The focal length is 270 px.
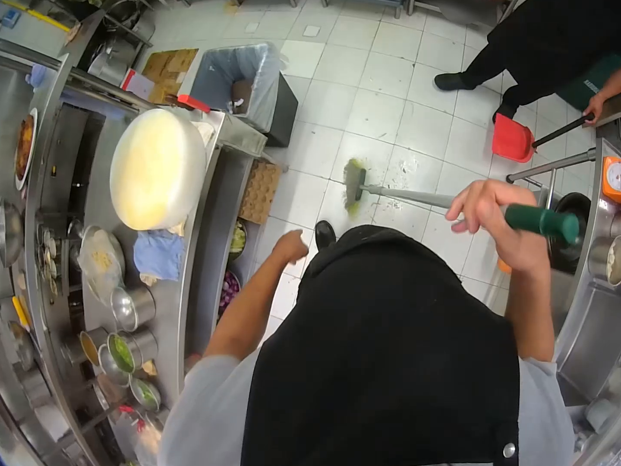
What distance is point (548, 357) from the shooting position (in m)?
0.252

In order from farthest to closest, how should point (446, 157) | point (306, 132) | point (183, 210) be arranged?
point (306, 132) > point (446, 157) > point (183, 210)

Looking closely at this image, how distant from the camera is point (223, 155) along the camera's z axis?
1061mm

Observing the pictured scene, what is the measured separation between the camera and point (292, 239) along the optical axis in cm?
69.2

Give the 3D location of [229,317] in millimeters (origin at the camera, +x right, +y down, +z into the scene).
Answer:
(-158, 162, 476)

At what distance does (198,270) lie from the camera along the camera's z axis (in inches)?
43.22

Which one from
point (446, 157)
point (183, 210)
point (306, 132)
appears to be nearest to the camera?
point (183, 210)

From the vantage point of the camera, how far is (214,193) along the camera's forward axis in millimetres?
1066

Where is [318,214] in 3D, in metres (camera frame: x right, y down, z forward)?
(0.049, -0.109, 1.544)

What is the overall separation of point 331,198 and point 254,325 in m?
1.119

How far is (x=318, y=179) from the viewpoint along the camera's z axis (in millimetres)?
1535

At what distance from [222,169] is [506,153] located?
1.500 m

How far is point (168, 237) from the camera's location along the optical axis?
74.6 cm

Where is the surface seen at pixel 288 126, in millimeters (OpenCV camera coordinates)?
(-140, -631, 1488)

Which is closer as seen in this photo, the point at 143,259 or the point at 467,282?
the point at 143,259

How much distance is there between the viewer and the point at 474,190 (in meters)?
0.245

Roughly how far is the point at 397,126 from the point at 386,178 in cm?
32.9

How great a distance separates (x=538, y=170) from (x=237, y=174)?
1535 mm

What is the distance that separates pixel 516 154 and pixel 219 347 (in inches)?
64.78

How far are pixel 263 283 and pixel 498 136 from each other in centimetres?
143.8

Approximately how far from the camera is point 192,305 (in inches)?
43.57

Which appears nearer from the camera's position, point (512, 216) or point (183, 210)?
point (512, 216)

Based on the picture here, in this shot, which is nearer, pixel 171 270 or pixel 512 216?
pixel 512 216
